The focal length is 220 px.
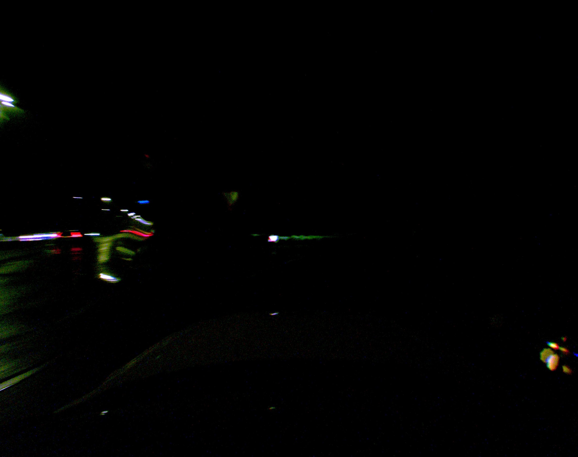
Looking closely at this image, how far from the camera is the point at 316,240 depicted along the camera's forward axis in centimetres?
2070

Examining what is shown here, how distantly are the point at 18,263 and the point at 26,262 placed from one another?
39cm

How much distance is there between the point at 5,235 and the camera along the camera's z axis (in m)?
21.5

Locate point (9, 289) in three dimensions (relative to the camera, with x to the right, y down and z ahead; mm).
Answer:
(-7255, 1579, 5531)

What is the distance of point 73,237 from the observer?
20487mm

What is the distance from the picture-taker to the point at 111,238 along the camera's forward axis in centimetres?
551

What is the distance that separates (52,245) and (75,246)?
4.94 ft

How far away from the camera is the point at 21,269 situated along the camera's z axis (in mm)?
8520

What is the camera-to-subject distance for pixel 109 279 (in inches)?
253

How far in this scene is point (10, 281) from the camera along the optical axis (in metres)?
6.52

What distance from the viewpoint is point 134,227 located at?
3917cm

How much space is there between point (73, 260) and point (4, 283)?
5473 mm

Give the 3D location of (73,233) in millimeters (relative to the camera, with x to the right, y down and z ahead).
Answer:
(-20949, 641, 20619)

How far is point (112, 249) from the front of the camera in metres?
5.41

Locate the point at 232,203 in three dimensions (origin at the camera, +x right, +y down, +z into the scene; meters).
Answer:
(-2.54, -0.99, 9.12)
